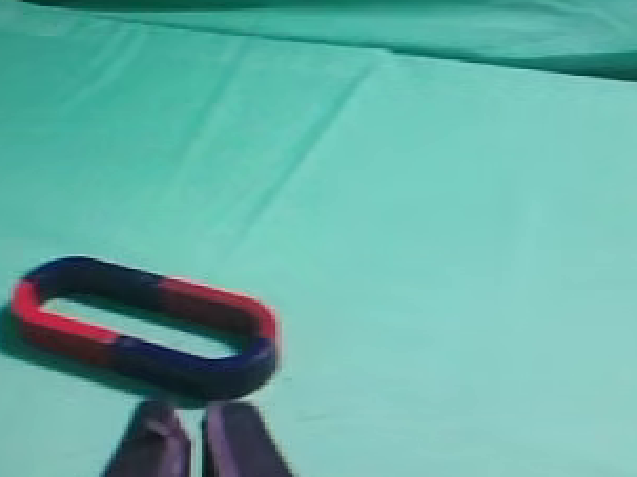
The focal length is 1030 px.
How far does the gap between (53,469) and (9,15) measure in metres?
0.531

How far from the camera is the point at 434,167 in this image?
671 mm

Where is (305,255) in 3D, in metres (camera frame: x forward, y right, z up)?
(0.608, -0.008, -0.010)

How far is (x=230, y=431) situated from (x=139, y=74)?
722 mm

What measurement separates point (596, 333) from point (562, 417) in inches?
2.42

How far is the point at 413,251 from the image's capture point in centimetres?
60.6

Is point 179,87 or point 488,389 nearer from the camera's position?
point 488,389

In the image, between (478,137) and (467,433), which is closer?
(467,433)

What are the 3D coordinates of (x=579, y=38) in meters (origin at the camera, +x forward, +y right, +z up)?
(0.759, 0.185, 0.144)

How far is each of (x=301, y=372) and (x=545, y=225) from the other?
0.179 meters

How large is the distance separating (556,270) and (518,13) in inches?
10.42

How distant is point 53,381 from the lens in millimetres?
535

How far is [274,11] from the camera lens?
85.0 cm

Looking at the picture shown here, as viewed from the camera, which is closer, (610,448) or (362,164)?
(610,448)

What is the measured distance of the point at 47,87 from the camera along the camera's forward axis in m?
0.787

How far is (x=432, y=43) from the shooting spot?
80.0 cm

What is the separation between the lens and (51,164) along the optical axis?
70.0 cm

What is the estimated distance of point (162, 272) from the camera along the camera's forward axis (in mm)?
603

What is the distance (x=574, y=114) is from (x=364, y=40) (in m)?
0.188

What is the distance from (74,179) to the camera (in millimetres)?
685

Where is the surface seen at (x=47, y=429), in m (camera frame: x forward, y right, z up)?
(0.509, -0.134, -0.095)
